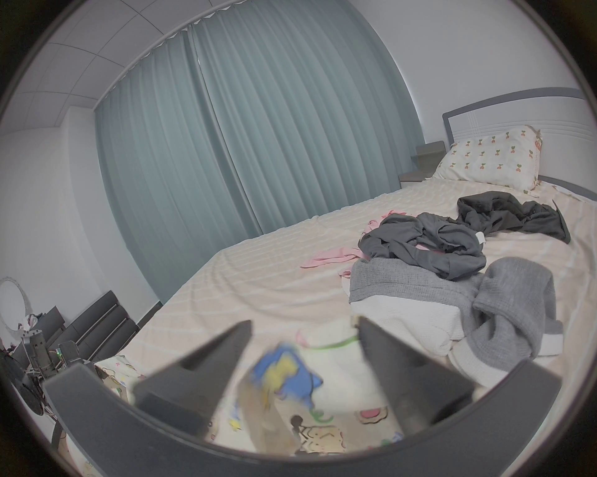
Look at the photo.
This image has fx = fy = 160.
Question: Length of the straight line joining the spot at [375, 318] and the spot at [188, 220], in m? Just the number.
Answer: 1.58

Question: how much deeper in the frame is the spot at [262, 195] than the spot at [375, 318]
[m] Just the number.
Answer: 1.04

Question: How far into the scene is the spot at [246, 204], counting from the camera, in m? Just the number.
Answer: 1.24

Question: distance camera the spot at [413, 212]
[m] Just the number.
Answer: 0.52

